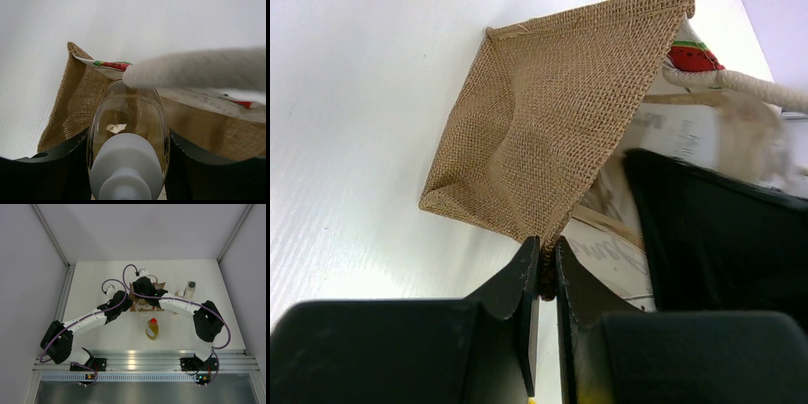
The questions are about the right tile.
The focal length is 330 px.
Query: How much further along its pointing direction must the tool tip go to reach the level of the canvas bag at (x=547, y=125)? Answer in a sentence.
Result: The axial distance from the jaws to the canvas bag at (x=547, y=125) is 40 millimetres.
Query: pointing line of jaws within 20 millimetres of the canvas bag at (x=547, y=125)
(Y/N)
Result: N
